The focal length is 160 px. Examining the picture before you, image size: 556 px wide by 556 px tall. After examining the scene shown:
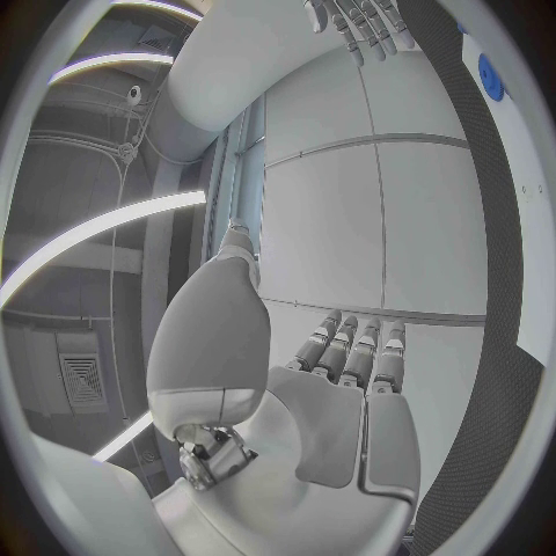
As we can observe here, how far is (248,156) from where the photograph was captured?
1.879 m

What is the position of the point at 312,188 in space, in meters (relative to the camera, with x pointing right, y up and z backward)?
(0.215, 0.513, -1.004)

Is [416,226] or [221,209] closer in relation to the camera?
[416,226]

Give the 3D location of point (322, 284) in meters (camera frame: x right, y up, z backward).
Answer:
(0.260, -0.016, -0.965)

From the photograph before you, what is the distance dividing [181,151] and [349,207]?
2.050 metres

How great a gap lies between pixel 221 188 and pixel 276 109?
3.520ft

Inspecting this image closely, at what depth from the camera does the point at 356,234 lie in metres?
0.852

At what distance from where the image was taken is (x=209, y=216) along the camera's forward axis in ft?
5.642

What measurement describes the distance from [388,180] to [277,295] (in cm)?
96.2

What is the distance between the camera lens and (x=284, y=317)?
3.550 feet

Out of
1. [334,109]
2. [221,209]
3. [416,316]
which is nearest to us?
[416,316]

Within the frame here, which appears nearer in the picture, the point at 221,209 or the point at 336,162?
the point at 336,162

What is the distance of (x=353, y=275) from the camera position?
2.826ft

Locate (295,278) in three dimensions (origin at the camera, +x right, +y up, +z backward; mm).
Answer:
(102, 14, -1067)

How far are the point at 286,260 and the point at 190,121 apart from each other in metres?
1.576

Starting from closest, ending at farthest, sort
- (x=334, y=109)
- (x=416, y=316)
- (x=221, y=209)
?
(x=416, y=316)
(x=334, y=109)
(x=221, y=209)

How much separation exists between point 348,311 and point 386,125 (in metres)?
0.997

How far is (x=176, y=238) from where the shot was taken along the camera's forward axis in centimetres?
168.2

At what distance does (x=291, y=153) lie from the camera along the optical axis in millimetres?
1083

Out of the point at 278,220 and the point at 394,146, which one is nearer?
the point at 394,146

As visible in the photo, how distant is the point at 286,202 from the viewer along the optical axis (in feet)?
3.664

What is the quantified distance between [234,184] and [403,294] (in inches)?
84.86

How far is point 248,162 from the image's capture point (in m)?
1.876
